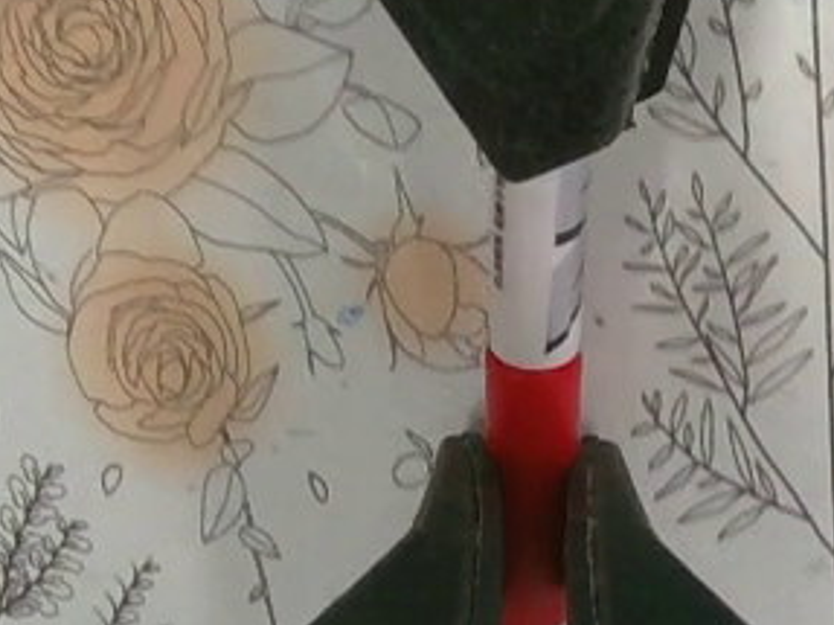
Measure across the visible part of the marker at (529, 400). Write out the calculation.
Physical span ≈ 1.0 cm
Endpoints: (485, 399), (578, 402)
Span in pixels = √((578 − 485)² + (402 − 399)²) = 93 px
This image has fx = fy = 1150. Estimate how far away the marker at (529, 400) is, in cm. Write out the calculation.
Distance from the camera = focal length × physical span ÷ span in pixels = 1150 × 1.0 ÷ 93 = 12.4 cm
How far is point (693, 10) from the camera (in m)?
0.139
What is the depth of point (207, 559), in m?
0.161
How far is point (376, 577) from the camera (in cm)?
9.7
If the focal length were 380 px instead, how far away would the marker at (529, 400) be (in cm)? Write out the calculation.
Distance from the camera = focal length × physical span ÷ span in pixels = 380 × 1.0 ÷ 93 = 4.1 cm
